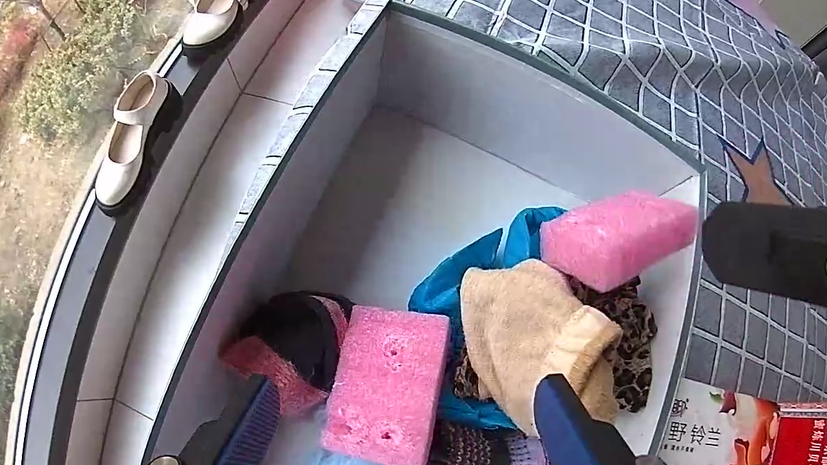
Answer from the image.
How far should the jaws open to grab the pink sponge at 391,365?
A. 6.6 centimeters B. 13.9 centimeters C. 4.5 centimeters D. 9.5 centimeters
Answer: C
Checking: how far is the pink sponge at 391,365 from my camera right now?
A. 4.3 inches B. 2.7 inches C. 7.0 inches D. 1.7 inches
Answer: C
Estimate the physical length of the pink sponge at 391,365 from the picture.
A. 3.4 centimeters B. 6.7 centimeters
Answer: B
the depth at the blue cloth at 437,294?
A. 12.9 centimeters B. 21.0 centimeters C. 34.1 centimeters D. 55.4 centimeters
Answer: B
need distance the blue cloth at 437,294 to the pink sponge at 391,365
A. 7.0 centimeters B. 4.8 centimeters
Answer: B
